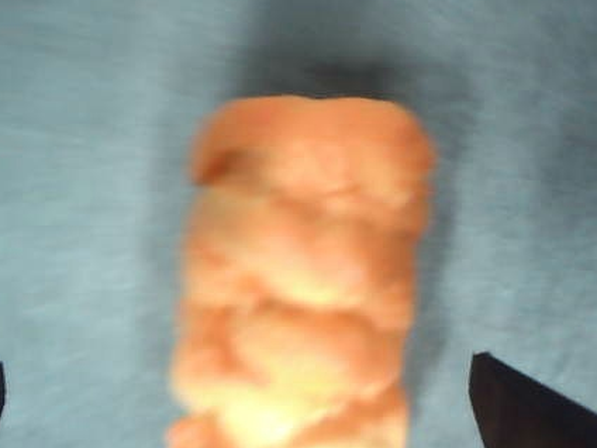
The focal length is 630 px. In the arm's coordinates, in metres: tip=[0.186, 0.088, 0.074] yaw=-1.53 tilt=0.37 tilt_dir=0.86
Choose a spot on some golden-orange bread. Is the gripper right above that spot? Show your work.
Golden-orange bread: pixel (307, 221)
Going straight down, the gripper lands at: (252, 361)
Gap right in the image ~ 0.009 m
Gap up in the image ~ 0.029 m
Image right, in the arm's axes = (cos(yaw), sin(yaw)) = (cos(-1.53), sin(-1.53)) = (0.041, -0.999)
Image up, in the arm's axes = (-sin(yaw), cos(yaw)) = (0.999, 0.041)
Move = gap right * image right + gap up * image up = 0.009 * (0.041, -0.999) + 0.029 * (0.999, 0.041) = (0.029, -0.008) m
New position = tip + move = (0.186, 0.088) + (0.029, -0.008) = (0.215, 0.080) m
Length of the move = sqrt(0.029**2 + (-0.008)**2) = 0.030 m
Lined up (within 0.02 m)? 0.030 >= 0.02, so no
